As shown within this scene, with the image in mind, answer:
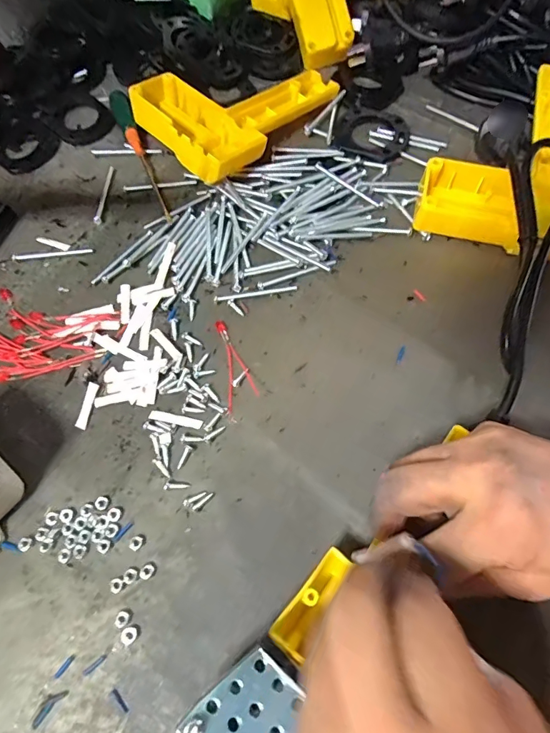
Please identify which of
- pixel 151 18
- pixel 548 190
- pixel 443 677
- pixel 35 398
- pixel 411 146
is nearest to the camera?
pixel 443 677

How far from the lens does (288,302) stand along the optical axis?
0.965 feet

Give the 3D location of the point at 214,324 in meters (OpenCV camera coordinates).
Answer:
(-0.040, -0.028, 0.287)

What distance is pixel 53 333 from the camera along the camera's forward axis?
286 mm

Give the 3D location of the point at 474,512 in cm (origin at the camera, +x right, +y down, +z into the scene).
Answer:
(8.0, 5.8, 17.3)

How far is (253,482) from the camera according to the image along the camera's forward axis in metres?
0.247

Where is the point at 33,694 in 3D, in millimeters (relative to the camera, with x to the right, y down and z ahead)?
(-116, 157, 209)

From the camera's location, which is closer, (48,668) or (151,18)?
(48,668)

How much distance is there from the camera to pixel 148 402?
266 millimetres

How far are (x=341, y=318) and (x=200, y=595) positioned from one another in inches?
7.19

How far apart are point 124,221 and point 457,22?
12.61 inches

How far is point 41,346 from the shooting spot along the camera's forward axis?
283 millimetres

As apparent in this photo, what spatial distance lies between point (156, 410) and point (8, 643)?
135mm

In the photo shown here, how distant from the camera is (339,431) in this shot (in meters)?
0.256

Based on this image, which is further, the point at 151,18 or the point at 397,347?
the point at 151,18

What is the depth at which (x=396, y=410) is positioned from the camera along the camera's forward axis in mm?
263

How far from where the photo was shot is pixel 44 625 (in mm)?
220

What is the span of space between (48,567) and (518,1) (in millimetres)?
511

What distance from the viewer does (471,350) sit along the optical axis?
10.76 inches

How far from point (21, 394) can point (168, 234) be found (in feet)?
0.479

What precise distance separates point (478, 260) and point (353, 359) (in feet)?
0.394

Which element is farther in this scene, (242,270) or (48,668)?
(242,270)

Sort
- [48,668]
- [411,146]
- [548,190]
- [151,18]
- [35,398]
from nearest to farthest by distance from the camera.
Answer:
[48,668] → [35,398] → [548,190] → [411,146] → [151,18]
